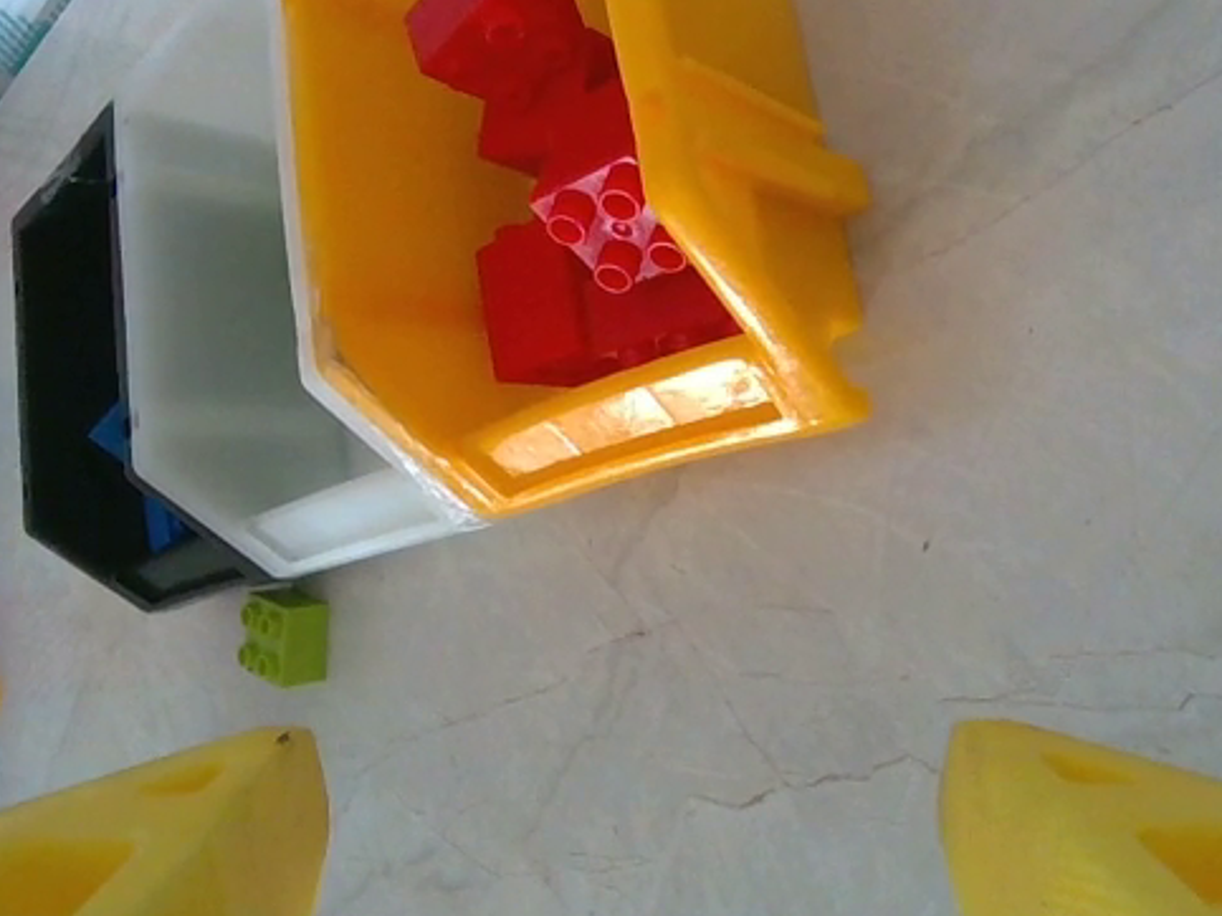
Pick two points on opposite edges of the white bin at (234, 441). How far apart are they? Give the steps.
True span ≈ 18.4 cm
Edges: (149, 53), (330, 566)
Span in the image = √((330 − 149)² + (566 − 53)²) = 544 px
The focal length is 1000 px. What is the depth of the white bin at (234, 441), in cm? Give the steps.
Distance = focal length × true span / span in the image = 1000 × 18.4 / 544 = 33.8 cm
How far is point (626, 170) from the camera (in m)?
0.20
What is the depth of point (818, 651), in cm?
24.0
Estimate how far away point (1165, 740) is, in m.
0.19
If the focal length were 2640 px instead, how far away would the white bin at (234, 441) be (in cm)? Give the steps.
Distance = focal length × true span / span in the image = 2640 × 18.4 / 544 = 89.3 cm
